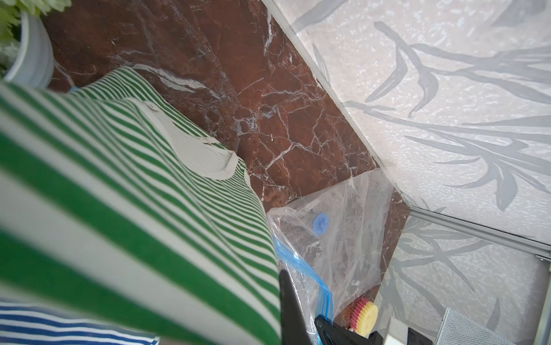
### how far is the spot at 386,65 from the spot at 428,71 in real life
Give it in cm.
Somewhere around 6.3 centimeters.

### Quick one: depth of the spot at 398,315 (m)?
Its depth is about 0.706 meters.

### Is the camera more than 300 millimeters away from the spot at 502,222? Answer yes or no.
yes

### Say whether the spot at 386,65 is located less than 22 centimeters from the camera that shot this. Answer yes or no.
no

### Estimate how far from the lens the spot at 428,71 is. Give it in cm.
Estimated at 31.5 centimeters.

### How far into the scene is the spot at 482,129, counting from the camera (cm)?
I'd say 35.6 centimeters.

